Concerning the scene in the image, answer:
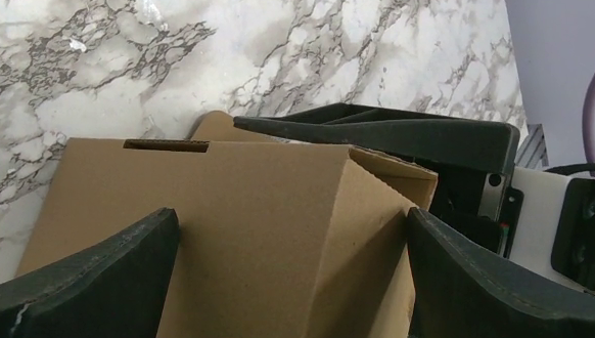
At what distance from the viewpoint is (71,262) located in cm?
9.7

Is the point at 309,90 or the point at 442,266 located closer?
the point at 442,266

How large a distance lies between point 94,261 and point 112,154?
11.2 cm

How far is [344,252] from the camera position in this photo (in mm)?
121

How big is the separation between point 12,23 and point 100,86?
5.0 cm

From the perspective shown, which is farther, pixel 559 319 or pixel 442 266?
pixel 442 266

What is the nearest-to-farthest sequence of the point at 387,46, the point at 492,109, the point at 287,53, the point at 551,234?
the point at 551,234
the point at 287,53
the point at 387,46
the point at 492,109

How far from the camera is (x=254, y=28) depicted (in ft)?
1.073

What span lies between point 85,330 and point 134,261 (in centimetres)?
2.5

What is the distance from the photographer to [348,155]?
0.119 metres

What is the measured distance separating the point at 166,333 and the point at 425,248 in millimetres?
83

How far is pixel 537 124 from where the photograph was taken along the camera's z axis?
0.794 m

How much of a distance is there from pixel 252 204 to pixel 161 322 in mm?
48

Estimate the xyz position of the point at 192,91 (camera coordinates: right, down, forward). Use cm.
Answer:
(-6.9, -5.1, 29.2)

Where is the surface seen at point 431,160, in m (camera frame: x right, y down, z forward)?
(0.060, -0.004, 0.195)

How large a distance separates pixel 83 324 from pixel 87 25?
205 millimetres

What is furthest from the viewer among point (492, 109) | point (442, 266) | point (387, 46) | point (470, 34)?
point (492, 109)

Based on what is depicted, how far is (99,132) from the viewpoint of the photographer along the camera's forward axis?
0.825 feet

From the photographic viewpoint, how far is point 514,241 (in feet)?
0.672

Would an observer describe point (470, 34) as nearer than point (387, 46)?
No

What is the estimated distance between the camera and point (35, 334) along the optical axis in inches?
2.85

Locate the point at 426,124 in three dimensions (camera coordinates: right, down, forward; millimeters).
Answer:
(58, -20, 195)

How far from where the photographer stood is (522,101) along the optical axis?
0.749 metres
